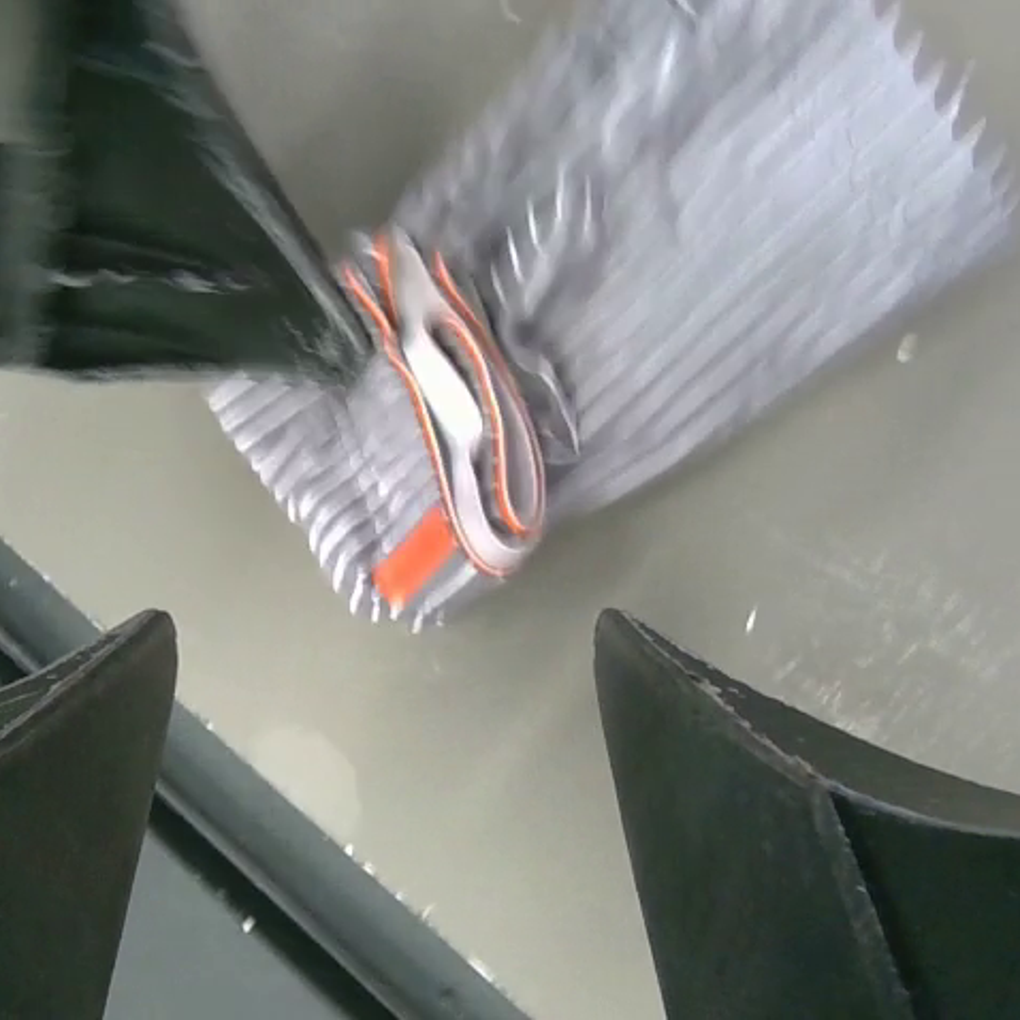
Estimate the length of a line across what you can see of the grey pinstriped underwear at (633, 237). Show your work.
Actual span ≈ 18.1 cm
Opposite edges: (270, 488), (916, 42)
Apparent span = √((916 - 270)² + (488 - 42)²) = 785 px
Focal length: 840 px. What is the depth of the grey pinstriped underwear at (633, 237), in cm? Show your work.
Distance = focal length · actual span / apparent span = 840 · 18.1 / 785 = 19.4 cm
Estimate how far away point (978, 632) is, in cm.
18.9
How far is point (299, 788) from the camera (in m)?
0.245
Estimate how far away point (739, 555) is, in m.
0.204
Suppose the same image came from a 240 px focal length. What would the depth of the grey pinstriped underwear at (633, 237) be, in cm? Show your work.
Distance = focal length · actual span / apparent span = 240 · 18.1 / 785 = 5.5 cm
